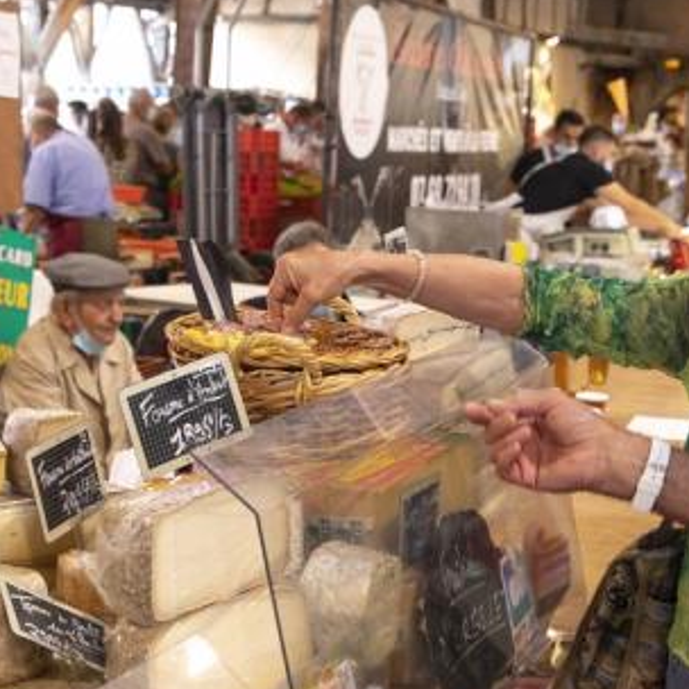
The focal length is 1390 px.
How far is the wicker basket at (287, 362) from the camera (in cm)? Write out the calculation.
Endpoints: (169, 359), (409, 359)
Actual size ~ 35.4 cm
Apparent size = 409 - 169 = 240 px
Distance = focal length * actual size / apparent size = 1390 * 35.4 / 240 = 205.0 cm
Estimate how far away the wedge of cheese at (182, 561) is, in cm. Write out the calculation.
Endpoints: (92, 574), (301, 519)
Actual size ~ 23.8 cm
Apparent size = sqrt((301 - 92)**2 + (574 - 519)**2) = 216 px
Distance = focal length * actual size / apparent size = 1390 * 23.8 / 216 = 153.2 cm
